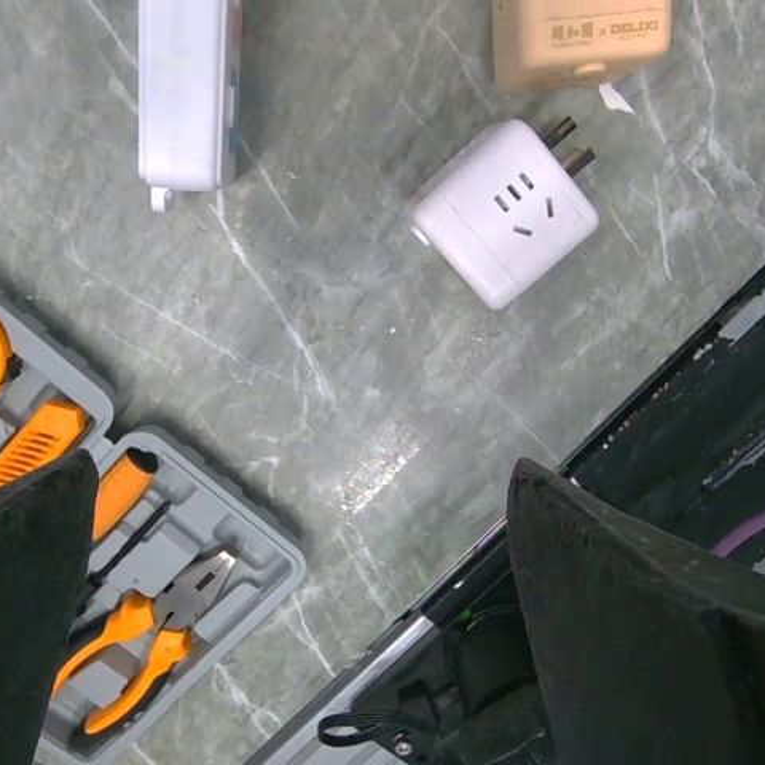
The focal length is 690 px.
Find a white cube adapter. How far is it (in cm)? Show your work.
Position in the image: (502, 211)
Edge pixels: (467, 146), (562, 258)
Size in the image = sqrt((562 - 467)^2 + (258 - 146)^2) = 147 px
True size: about 6.0 cm
Depth = focal length * true size / size in the image = 690 * 6.0 / 147 = 28.2 cm
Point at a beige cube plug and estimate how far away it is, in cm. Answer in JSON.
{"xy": [568, 40], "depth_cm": 25.6}
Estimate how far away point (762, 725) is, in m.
0.061
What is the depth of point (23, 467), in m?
0.345
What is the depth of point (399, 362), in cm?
35.4
